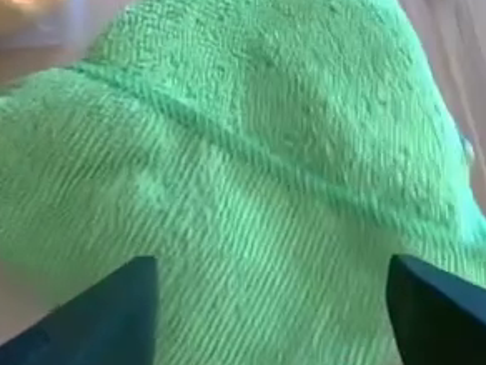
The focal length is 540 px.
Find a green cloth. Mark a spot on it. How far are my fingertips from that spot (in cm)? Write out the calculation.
Where the fingertips would meet: at (281, 278), depth ≈ 10.9 cm
Green cloth: at (243, 149), depth ≈ 14.9 cm
Ahead = object depth - fingertip depth = 14.9 - 10.9 = 4.0 cm
Right of the fingertips ≈ -0.6 cm
Down from the fingertips ≈ -2.9 cm
Total distance = sqrt(ahead^2 + right^2 + down^2) = sqrt(4.0^2 + (-0.6)^2 + (-2.9)^2) = 5.0 cm
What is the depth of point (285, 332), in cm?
13.7
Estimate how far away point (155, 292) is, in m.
0.10
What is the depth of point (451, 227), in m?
0.15
